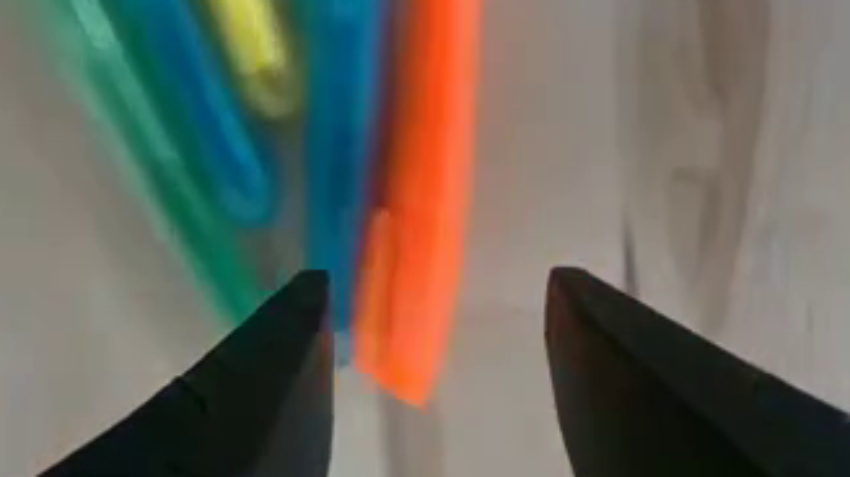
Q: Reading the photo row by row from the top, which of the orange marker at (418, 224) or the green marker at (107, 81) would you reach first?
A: the green marker
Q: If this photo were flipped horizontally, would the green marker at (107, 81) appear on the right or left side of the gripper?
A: right
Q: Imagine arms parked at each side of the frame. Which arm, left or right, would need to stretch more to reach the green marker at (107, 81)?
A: right
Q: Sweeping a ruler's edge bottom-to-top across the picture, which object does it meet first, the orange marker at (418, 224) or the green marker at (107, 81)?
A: the orange marker
